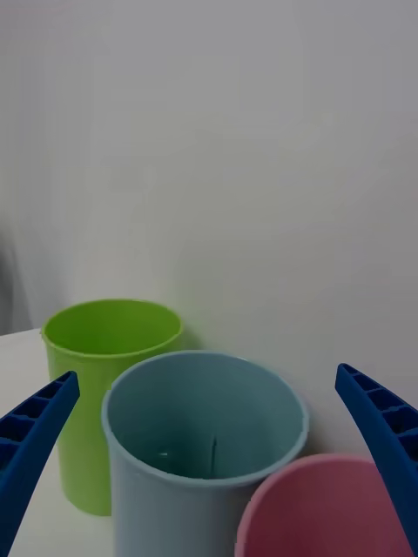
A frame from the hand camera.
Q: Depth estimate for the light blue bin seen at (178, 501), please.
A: About 21.3 centimetres.
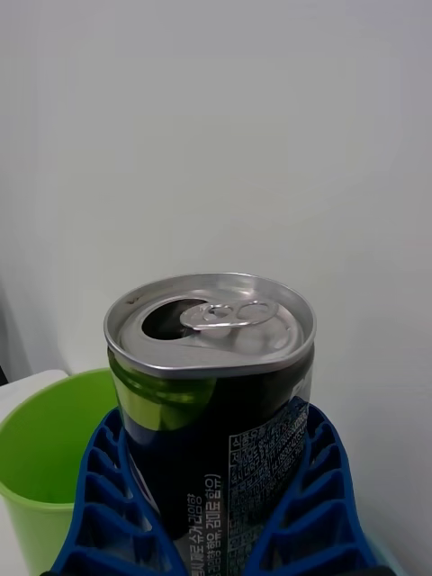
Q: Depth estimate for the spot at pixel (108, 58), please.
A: About 31.9 centimetres.
